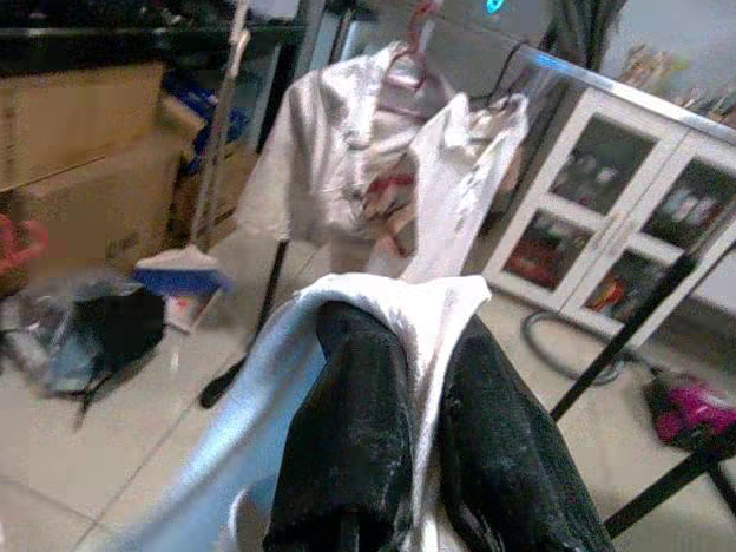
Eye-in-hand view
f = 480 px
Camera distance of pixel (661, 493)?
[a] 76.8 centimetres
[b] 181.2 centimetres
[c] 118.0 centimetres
[a]
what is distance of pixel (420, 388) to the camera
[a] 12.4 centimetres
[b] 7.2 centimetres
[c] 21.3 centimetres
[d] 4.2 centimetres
[b]
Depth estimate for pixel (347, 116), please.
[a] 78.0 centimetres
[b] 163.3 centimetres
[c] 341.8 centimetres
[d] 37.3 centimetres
[a]
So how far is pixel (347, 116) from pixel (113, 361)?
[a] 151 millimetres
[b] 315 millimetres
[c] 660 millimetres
[c]
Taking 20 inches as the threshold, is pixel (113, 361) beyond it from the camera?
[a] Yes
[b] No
[a]
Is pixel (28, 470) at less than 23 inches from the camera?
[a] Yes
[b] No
[b]
